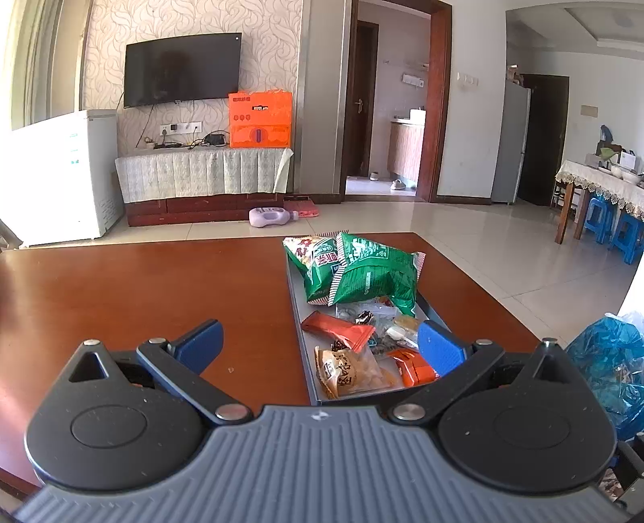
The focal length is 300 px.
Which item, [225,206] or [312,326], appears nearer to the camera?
[312,326]

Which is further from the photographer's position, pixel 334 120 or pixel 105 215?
pixel 334 120

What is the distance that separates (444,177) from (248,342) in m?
2.888

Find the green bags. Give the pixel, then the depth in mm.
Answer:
(370,273), 371 mm

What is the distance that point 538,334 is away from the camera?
1011 mm

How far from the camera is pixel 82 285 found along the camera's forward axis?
0.423 metres

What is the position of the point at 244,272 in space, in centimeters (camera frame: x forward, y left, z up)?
(51.8, 13.7, -4.1)

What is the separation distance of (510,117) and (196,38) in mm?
3248

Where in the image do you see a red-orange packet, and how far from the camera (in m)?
(338,326), 0.332 m

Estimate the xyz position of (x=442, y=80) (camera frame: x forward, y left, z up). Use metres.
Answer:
(2.339, -1.138, 1.594)

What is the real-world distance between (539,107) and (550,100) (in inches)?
9.60

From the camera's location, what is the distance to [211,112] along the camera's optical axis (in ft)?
6.745

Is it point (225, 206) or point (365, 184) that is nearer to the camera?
point (225, 206)

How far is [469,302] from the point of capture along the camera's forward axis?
0.463m

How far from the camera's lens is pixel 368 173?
3.850m

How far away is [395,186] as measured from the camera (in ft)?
10.823

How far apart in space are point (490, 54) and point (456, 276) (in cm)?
314.8

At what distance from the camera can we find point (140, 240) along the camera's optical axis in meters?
1.667

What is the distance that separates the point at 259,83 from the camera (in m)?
2.062
